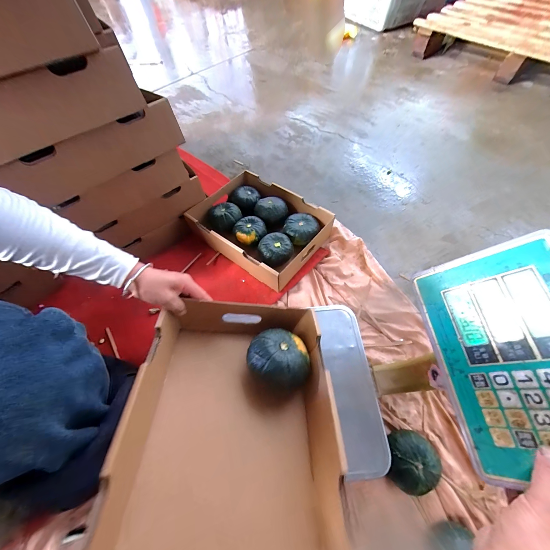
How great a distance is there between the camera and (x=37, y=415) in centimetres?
16.3

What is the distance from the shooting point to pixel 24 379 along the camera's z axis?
15.8cm

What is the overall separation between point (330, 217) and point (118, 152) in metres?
0.51

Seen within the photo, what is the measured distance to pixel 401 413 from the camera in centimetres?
50.0

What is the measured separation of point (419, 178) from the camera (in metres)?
0.83

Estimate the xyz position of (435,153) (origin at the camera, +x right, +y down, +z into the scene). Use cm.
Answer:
(60.4, -45.9, 89.3)

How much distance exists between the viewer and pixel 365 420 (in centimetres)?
42.1

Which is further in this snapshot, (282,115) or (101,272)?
(282,115)

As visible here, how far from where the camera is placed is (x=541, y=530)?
0.563 feet

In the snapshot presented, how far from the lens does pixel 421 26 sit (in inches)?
45.05

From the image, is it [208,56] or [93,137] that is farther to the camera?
[208,56]

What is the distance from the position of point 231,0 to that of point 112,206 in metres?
2.16

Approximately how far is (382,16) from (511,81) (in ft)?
2.53

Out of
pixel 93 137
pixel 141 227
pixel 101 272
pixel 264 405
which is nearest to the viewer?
pixel 101 272

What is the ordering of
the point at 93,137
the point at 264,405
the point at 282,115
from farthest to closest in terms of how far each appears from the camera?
the point at 282,115 > the point at 93,137 > the point at 264,405

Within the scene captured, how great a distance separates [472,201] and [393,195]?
0.24m

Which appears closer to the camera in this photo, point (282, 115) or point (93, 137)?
point (93, 137)

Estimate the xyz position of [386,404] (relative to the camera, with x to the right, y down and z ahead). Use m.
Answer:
(0.239, 0.277, 0.507)

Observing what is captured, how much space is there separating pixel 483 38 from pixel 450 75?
0.15 metres

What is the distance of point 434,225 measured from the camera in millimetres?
735

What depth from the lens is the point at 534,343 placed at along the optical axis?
0.796 ft

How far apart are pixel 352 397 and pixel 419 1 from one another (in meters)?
2.11

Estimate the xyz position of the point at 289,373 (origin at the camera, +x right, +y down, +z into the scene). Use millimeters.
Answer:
(22, 144, 347)
